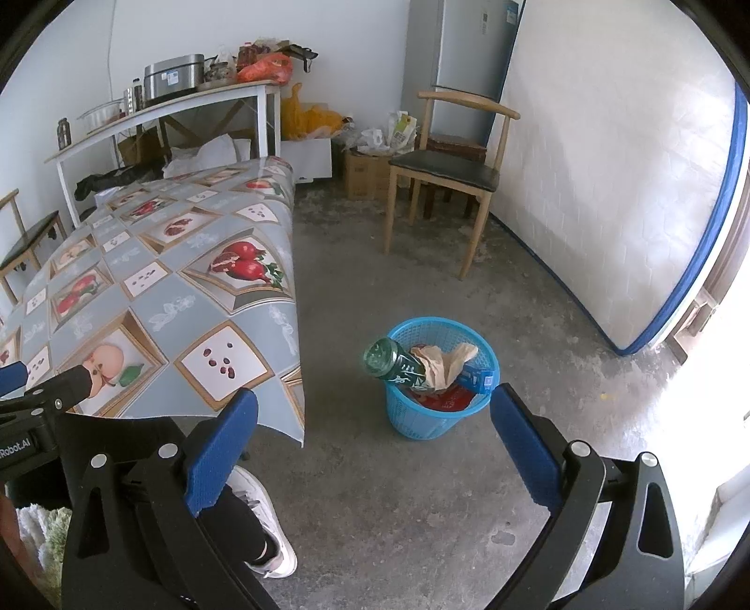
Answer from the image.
width of the bottle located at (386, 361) less than 4 cm?
No
the move from the blue basket located at (417, 422) to the bottle located at (386, 361) in camera left/right, up/down, forward/back? Round it.
6 cm left, 14 cm up, 7 cm back
